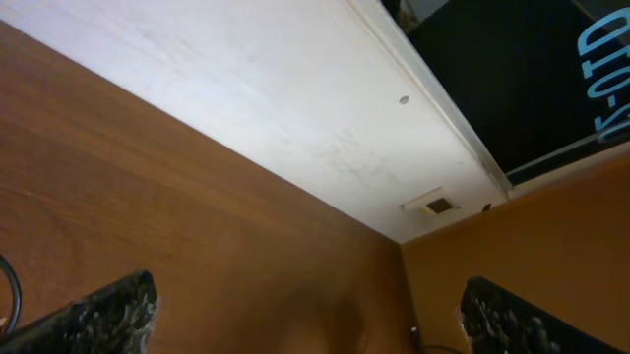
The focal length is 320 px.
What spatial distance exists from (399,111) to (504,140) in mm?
365

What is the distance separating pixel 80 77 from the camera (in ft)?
1.602

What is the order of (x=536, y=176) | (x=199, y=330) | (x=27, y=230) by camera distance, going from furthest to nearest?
(x=536, y=176) > (x=199, y=330) > (x=27, y=230)

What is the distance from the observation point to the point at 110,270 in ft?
1.320

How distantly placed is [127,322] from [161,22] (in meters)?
0.489

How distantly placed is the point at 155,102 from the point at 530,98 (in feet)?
2.543

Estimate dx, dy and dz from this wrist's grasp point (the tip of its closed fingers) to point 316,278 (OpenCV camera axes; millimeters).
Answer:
(2, 188, 605)

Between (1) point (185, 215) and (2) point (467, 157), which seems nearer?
(1) point (185, 215)

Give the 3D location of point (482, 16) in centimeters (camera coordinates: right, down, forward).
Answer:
(28.7, -27.8, 54.4)

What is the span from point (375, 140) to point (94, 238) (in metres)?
0.525

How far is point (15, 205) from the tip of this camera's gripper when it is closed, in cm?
43.0

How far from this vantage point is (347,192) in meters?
0.841

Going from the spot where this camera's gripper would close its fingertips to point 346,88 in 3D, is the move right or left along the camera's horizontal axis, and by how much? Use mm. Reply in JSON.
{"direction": "right", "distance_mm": 57}

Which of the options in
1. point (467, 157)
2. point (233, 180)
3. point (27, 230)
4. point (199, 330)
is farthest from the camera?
point (467, 157)

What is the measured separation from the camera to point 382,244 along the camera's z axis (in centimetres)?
102.2

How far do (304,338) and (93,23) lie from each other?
61.8 cm

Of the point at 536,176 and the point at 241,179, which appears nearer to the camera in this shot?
the point at 241,179

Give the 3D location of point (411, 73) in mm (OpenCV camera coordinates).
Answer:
(169, -184, 560)

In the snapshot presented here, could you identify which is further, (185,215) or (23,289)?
(185,215)

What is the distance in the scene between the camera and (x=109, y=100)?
20.01 inches

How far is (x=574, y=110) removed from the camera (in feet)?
2.416

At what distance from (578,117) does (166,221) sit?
0.921 metres

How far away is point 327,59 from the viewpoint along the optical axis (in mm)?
523

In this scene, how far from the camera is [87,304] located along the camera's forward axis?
69mm

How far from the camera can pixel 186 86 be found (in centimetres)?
54.5

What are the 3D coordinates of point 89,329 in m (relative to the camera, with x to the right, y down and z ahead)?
(-0.047, 0.032, 0.066)

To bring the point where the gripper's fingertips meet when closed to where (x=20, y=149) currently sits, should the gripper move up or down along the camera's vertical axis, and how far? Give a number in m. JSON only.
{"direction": "up", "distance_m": 0.068}
